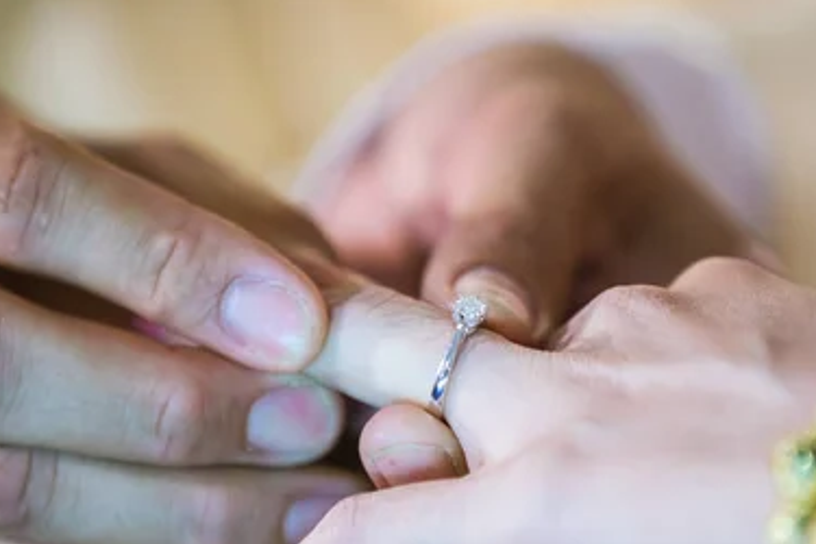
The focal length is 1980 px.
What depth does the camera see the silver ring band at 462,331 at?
29.7 centimetres
